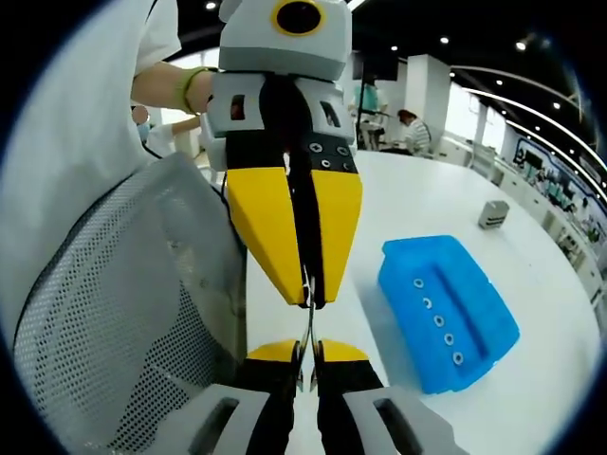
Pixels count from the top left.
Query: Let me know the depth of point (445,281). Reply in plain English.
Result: The range from the camera to point (445,281) is 21.7 cm.
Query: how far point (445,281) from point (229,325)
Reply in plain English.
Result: The Euclidean distance from point (445,281) to point (229,325) measures 26.9 cm.
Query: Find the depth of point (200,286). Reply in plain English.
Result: Seen from the camera, point (200,286) lies at a depth of 17.7 cm.
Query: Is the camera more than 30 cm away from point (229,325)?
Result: no
